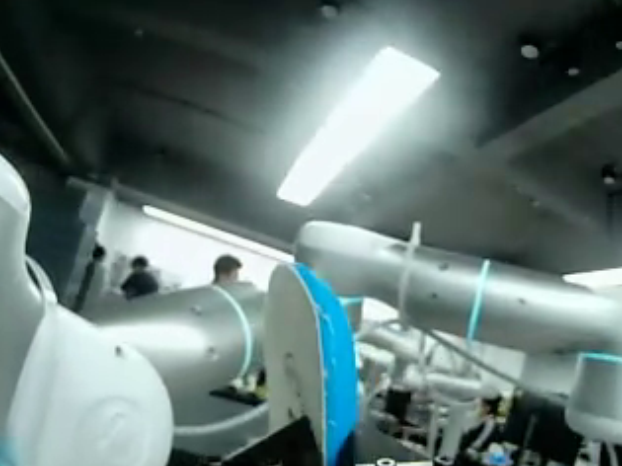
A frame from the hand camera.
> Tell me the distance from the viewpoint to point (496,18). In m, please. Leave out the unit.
1.756
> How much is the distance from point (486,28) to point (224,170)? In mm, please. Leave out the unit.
2953
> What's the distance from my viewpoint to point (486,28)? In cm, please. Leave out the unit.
184.3
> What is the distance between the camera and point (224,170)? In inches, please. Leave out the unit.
164.0
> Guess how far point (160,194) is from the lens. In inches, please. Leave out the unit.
178.9
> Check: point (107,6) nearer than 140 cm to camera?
Nope.
